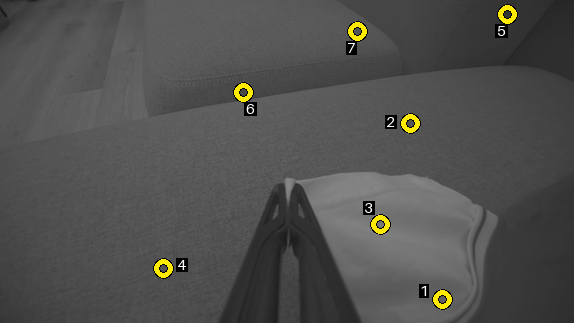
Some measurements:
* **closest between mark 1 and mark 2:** Mark 1.
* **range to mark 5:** 42.7 centimetres.
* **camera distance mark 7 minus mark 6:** 9.5 centimetres.
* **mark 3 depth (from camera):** 14.5 centimetres.
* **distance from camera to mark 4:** 13.9 centimetres.
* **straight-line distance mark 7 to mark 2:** 35.4 centimetres.
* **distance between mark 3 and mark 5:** 61.6 centimetres.
